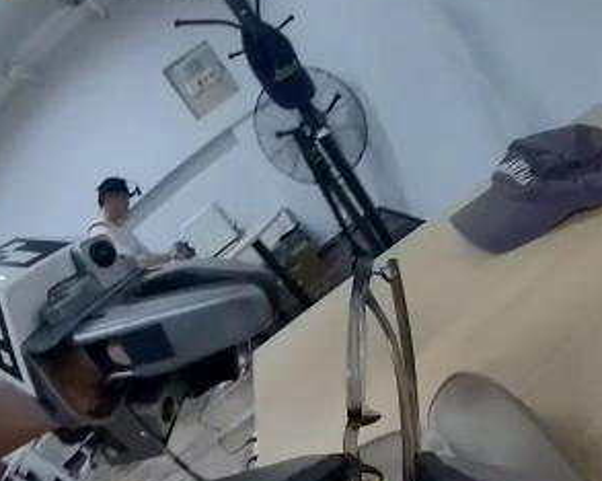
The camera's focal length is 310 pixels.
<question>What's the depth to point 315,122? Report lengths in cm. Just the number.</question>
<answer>120.3</answer>
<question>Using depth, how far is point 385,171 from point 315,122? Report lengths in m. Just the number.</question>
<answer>1.607</answer>
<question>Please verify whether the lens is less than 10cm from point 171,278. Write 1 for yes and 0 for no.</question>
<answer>0</answer>
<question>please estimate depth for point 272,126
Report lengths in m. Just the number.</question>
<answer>2.413</answer>
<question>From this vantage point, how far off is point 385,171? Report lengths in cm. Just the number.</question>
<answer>265.6</answer>
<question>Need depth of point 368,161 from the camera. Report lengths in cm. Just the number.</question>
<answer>289.2</answer>
